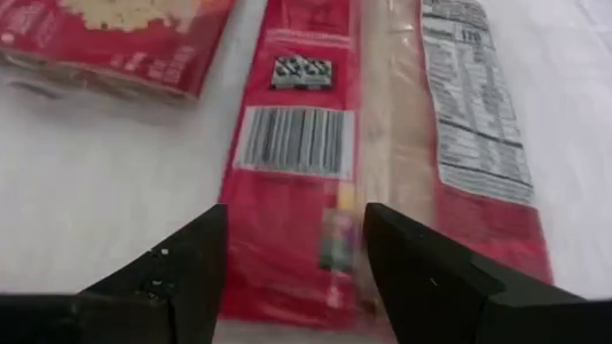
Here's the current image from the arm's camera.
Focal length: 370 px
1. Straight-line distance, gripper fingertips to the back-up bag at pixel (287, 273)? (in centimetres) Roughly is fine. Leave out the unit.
2
